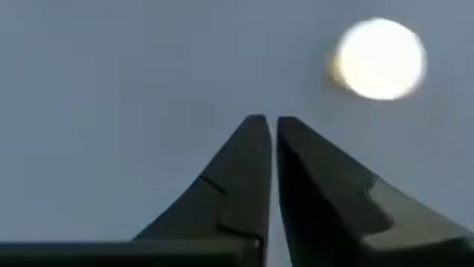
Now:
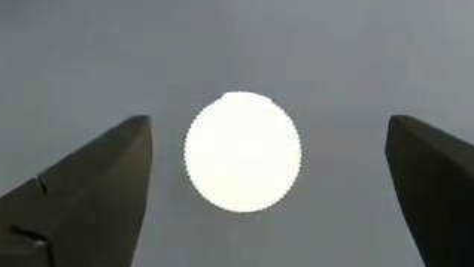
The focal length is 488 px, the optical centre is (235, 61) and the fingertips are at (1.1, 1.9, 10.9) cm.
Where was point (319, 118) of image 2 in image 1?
[442, 53]
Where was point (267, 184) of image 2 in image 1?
[391, 84]
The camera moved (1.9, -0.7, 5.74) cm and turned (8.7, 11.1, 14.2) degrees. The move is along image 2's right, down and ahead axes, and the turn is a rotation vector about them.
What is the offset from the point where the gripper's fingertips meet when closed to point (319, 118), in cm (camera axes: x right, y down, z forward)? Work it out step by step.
In image 1: (442, 53)
Lens distortion: small
With the camera's turn undone = (442, 53) rotated by (-8.7, -11.1, -14.2) degrees = (340, 89)
Parallax in y = 89 - 118 = -29 px
Pixels from centre = 89 - 61 = 28 px
Depth = (focal length × move down - pixels from centre × move ahead) / parallax = (488 × (-0.7) - 28 × 5.74) / (-29) = (-341.6 - 160.72) / (-29) = -502.32 / (-29) = 17.3 cm
Right of the camera = (x - centre x) × depth / focal length = (319 - 235) × 17.3 / 488 = 3.0 cm
Down from the camera = (y - centre y) × depth / focal length = (118 - 61) × 17.3 / 488 = 2.0 cm
From the fingertips = (right, down, depth) - fingertips = (3.0, 2.0, 17.3) - (1.1, 1.9, 10.9) = (1.9, 0.1, 6.4) cm
Between the fingers? no
